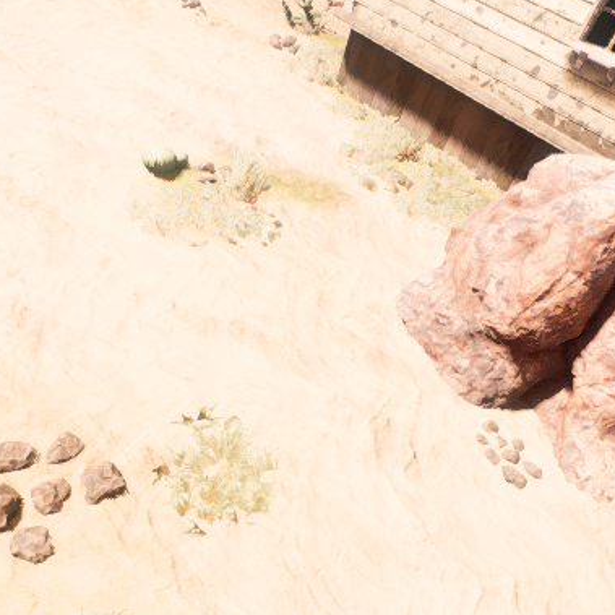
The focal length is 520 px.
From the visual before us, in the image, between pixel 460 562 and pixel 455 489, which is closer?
pixel 460 562

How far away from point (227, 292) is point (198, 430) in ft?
4.44

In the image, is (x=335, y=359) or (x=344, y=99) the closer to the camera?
(x=335, y=359)

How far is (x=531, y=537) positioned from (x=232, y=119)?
558cm

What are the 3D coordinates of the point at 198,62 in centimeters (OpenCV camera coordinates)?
(-148, -338, 767)

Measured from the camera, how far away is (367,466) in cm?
315

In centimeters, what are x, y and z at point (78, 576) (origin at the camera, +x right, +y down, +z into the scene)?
(-102, 122, 233)

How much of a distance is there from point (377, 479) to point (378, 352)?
3.77ft

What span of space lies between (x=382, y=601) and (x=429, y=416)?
1378mm

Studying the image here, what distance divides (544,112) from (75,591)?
6726mm

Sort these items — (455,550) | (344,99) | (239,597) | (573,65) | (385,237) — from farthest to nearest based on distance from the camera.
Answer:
(344,99)
(573,65)
(385,237)
(455,550)
(239,597)

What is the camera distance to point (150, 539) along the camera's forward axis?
2498 millimetres

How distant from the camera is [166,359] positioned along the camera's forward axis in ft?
11.2

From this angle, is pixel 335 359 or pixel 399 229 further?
pixel 399 229

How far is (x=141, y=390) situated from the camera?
3.18 m

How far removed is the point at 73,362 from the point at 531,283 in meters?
3.00

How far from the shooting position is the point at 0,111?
17.2 ft

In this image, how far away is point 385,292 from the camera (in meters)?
4.64

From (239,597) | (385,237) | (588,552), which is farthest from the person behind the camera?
(385,237)

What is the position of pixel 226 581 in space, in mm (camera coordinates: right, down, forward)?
(-387, 1335, 2453)

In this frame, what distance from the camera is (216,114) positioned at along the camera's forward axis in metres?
6.53

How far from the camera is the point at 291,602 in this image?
7.95 ft

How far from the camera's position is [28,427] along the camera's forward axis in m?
2.83
